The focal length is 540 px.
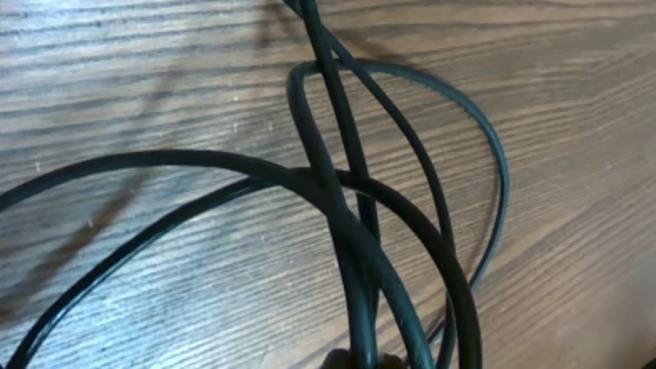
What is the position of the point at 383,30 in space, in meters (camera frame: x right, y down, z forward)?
(0.021, -0.058, 0.203)

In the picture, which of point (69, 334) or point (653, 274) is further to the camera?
point (653, 274)

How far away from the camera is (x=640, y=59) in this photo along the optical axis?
0.297 m

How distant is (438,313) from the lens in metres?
0.277

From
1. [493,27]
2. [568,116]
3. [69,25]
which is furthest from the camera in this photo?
[568,116]

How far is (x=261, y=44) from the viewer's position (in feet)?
0.592

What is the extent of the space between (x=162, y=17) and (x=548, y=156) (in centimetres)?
20.8

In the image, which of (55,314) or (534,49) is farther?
(534,49)

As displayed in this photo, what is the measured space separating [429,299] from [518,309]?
0.082 meters

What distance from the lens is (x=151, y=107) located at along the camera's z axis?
170 mm

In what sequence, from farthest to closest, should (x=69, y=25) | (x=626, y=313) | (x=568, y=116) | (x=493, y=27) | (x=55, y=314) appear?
(x=626, y=313), (x=568, y=116), (x=493, y=27), (x=55, y=314), (x=69, y=25)

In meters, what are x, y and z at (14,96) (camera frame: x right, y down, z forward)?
(-0.083, -0.024, 0.150)

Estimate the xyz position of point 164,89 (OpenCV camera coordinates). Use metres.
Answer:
(-0.049, -0.029, 0.170)

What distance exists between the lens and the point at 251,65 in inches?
7.13

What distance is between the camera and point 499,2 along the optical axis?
227mm

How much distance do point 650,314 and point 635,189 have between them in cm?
15.1

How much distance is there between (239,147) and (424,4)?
0.091 metres

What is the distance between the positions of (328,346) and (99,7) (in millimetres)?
164

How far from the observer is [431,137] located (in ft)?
0.768

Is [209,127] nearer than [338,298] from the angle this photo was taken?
Yes

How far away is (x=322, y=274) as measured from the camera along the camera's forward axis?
0.750 feet

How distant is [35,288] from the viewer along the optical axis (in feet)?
0.559
